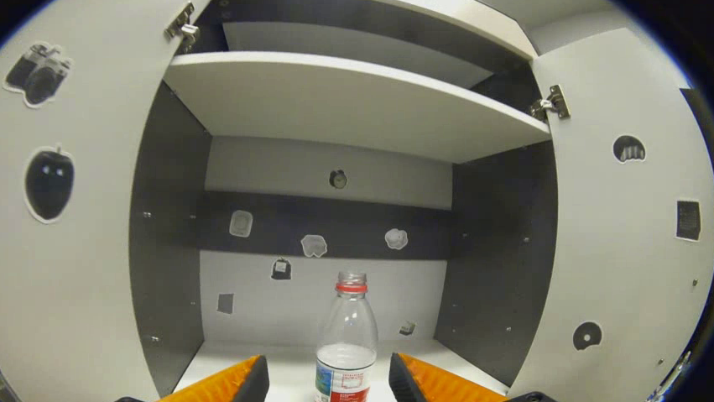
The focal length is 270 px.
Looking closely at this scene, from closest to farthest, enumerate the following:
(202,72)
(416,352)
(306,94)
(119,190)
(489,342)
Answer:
(119,190)
(202,72)
(306,94)
(489,342)
(416,352)

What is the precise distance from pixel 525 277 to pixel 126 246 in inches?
17.95

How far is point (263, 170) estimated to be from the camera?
439 mm

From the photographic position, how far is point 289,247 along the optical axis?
1.425 ft

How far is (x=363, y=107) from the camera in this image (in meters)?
0.32

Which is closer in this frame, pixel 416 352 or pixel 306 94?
pixel 306 94

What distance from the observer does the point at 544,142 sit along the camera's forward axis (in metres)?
0.31

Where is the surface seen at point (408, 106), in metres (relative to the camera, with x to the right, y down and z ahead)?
(0.063, -0.130, 0.301)

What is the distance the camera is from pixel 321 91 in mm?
277

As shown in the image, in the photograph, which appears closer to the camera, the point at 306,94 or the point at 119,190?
the point at 119,190

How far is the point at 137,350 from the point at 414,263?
462 mm

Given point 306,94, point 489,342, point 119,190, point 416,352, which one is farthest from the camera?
point 416,352

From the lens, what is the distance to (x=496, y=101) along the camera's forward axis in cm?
27.0

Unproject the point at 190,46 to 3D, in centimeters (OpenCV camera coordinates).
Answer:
(-16.8, -19.7, 20.0)

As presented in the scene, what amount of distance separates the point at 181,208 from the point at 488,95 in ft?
1.74

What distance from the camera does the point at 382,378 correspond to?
0.34 metres

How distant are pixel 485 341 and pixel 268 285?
0.39 metres

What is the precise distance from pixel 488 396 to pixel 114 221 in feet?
0.82

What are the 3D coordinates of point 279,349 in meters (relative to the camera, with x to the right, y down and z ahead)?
(-0.134, 0.300, 0.397)

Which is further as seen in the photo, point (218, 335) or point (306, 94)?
point (218, 335)

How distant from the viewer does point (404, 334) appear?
1.588ft

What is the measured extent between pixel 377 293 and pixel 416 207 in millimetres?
196

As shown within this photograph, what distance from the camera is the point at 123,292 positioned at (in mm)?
132
